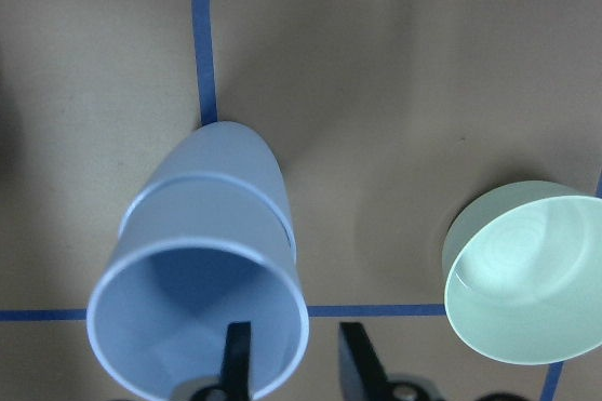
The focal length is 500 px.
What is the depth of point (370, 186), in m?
0.314
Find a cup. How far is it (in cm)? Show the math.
Position in the image: (521, 249)
Edge pixels: (522, 182), (522, 363)
Span in pixels = 363 - 182 = 181 px
Physical span: about 11.5 cm
Depth = focal length * physical span / span in pixels = 500 * 11.5 / 181 = 31.8 cm
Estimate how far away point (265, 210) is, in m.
0.203
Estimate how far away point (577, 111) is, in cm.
29.0
